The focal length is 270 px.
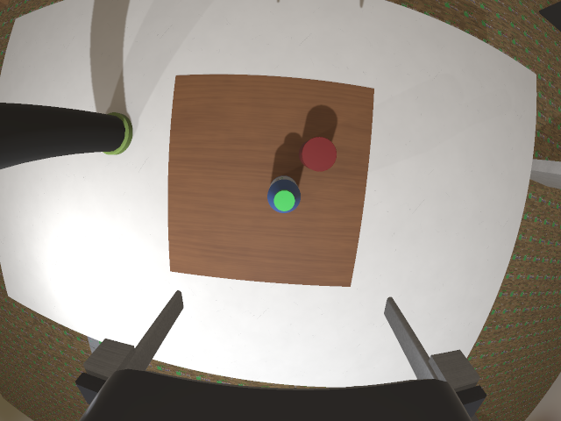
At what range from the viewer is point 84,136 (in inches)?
13.28

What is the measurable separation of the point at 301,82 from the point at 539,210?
219.7cm

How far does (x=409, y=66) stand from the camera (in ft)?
1.51

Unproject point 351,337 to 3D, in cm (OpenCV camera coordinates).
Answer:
(16.8, 30.2, 58.4)

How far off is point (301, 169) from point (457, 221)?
1.235 feet

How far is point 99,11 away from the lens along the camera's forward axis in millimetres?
425

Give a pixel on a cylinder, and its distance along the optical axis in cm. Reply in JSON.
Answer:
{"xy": [317, 153], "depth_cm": 41.4}

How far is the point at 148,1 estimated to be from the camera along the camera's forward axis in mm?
427

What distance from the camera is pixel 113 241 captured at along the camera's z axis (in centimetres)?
53.8

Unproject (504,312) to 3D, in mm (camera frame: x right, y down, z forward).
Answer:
(1859, 848, 1597)

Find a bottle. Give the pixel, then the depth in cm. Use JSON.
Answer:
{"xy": [284, 195], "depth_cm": 38.6}

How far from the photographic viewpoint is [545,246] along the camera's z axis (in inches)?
58.34

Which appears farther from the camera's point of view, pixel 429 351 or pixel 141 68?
pixel 429 351

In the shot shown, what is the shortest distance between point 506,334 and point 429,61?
2.52 meters

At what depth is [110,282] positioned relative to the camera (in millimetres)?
561

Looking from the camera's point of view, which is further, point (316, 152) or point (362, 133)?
point (362, 133)

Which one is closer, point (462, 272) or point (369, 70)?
point (369, 70)

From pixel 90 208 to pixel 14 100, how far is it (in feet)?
1.48

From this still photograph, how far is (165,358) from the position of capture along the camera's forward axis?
60.5 centimetres
